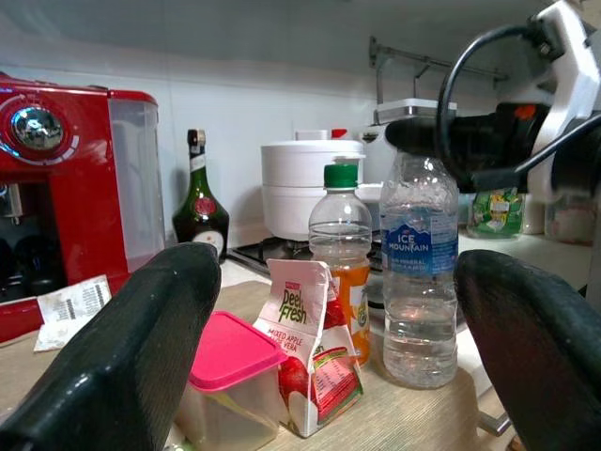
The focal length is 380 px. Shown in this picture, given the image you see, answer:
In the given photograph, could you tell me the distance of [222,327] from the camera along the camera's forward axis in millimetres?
283

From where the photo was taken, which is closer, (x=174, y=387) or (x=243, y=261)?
(x=174, y=387)

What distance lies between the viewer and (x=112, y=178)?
1.484 ft

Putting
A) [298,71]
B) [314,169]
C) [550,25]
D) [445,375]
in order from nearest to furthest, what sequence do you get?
[550,25], [445,375], [314,169], [298,71]

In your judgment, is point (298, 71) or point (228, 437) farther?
point (298, 71)

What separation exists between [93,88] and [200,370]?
0.36 metres

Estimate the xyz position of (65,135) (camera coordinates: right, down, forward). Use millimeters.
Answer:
(-263, -103, 414)

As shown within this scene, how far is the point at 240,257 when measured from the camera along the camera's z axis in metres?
0.68

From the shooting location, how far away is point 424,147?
28.0cm

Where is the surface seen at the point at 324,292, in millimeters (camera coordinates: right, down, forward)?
(14, 44, 268)

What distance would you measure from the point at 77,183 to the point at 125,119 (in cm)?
9.5

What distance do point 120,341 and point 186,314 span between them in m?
0.02

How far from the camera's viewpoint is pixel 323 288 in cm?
26.8

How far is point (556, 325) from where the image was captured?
0.208ft

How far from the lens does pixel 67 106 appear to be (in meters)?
0.41

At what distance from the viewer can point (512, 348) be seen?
77mm

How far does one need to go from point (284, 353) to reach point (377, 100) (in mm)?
888

